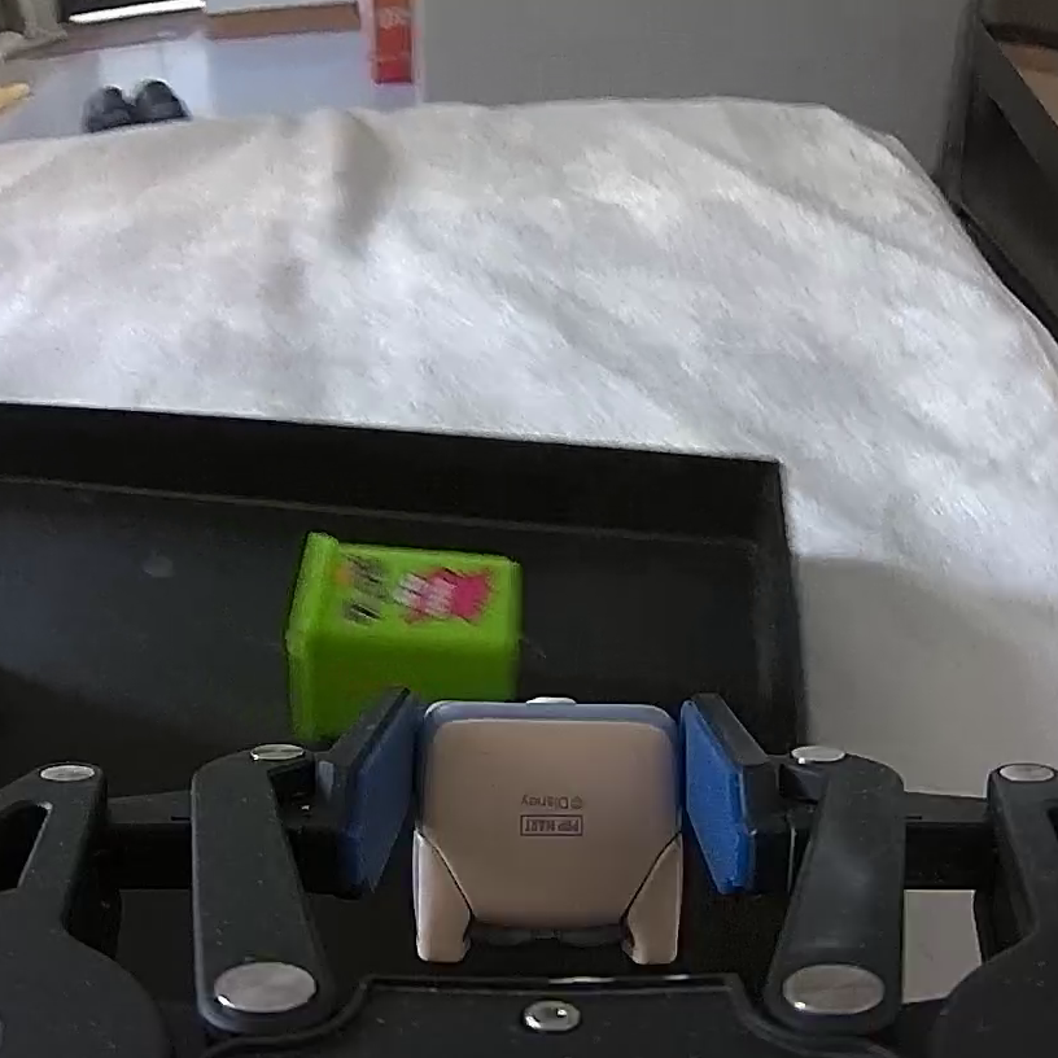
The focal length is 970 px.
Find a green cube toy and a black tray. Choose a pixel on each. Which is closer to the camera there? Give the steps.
Green cube toy: at (377, 620), depth ≈ 20.0 cm
Black tray: at (118, 562), depth ≈ 26.9 cm
Depths: 20.0 < 26.9
Answer: green cube toy
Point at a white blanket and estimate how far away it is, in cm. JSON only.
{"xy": [672, 275], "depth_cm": 41.1}
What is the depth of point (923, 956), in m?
0.18
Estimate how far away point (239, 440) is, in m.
0.28
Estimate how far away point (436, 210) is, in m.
0.47
